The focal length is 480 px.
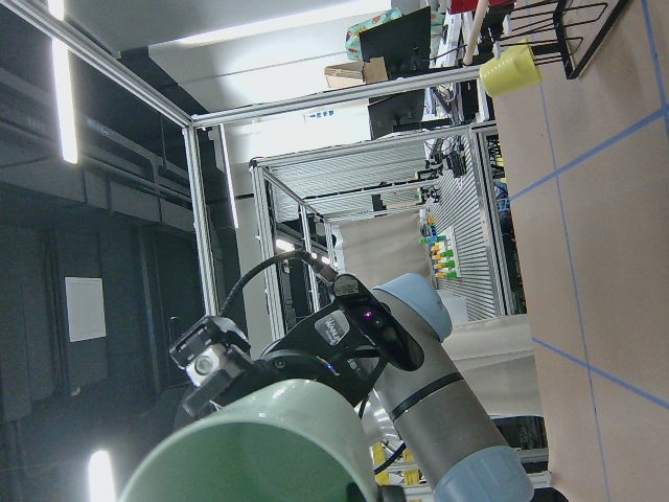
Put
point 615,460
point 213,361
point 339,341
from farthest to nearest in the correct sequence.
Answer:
1. point 615,460
2. point 339,341
3. point 213,361

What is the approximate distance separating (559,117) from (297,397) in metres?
0.931

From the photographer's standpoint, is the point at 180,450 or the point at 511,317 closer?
the point at 180,450

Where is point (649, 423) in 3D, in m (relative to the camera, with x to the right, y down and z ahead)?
(0.501, 0.277, 0.764)

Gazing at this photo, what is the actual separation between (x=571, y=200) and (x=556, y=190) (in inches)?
2.91

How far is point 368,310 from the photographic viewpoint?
0.371 meters

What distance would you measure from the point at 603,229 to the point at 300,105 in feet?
3.146

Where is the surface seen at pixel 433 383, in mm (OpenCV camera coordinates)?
(90, 122, 441)

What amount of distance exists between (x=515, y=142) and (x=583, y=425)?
696mm

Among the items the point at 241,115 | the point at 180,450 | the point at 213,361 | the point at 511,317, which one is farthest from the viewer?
the point at 511,317

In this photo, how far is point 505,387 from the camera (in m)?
1.898

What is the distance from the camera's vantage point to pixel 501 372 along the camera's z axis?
6.195 ft

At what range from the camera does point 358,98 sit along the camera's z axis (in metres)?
1.470

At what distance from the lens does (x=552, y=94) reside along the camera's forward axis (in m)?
0.957

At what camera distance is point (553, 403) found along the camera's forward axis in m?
1.284

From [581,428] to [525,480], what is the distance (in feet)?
2.689

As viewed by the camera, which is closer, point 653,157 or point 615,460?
point 653,157

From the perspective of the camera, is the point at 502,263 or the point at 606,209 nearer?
the point at 606,209

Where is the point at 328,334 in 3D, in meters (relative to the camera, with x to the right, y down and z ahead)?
(-0.005, 0.068, 0.386)

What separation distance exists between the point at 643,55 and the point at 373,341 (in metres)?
0.555

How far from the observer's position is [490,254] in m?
2.007

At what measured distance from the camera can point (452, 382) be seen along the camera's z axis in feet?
1.460

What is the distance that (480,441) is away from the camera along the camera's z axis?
0.417 metres
